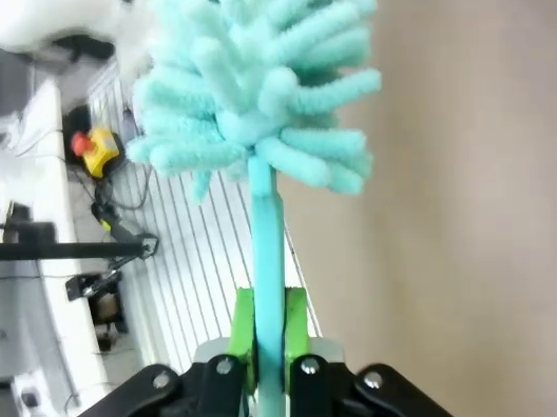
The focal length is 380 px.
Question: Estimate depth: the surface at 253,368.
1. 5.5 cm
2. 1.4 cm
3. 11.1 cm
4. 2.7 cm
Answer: 3.

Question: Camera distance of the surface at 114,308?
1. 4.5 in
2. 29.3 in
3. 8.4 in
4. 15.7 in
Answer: 2.

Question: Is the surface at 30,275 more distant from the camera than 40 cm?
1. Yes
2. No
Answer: 1.

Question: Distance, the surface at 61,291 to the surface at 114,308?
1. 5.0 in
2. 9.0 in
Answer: 1.

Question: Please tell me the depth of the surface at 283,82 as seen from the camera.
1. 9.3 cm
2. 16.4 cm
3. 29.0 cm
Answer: 1.

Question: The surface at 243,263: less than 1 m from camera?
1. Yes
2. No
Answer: 1.

